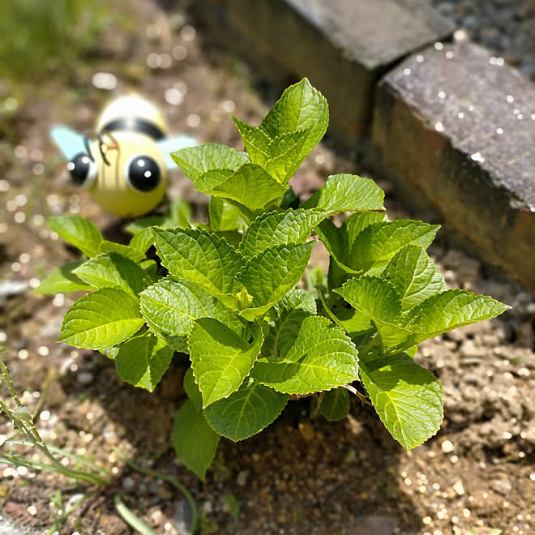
* **camera range to the green plant located at [268, 296]:** 0.575 metres
* **closer to camera (the young leaf located at [310, 360] vs the bee ornament):** The young leaf
* **the bee ornament span across:** 0.109 metres
* **the green plant located at [268, 296] span across:** 0.302 metres
* **the plant stem located at [168, 481] distance from viewpoint:** 0.687 metres
* **width (the plant stem located at [168, 481]):** 0.005 metres
* **straight-line distance the bee ornament located at [123, 156] to the plant stem located at [168, 481]:** 0.268 metres
